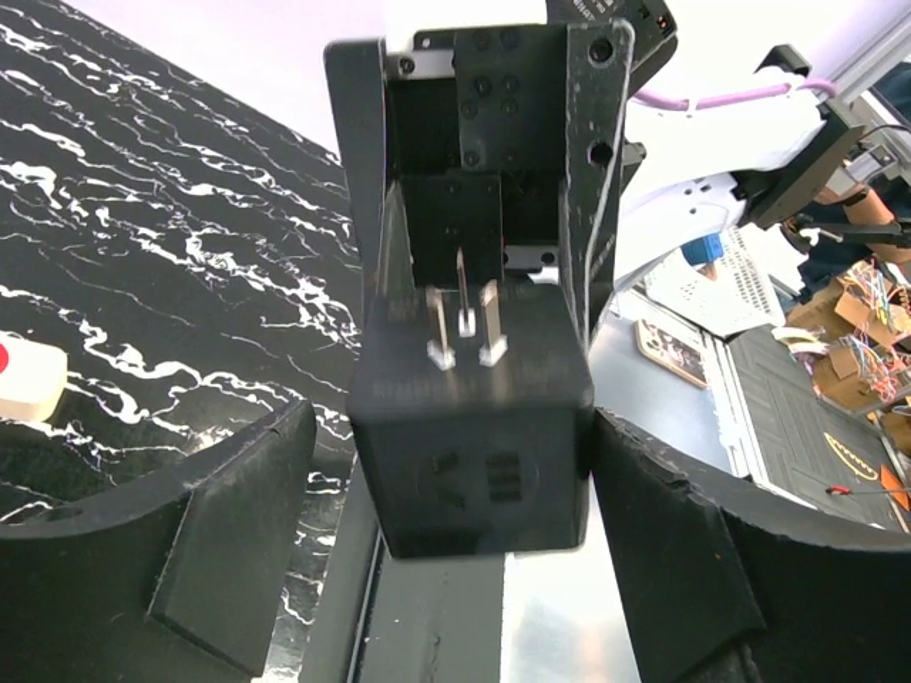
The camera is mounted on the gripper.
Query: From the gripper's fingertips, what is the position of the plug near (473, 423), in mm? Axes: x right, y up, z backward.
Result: (6, 1, 19)
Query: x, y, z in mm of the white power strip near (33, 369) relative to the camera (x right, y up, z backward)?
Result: (-286, -15, -370)
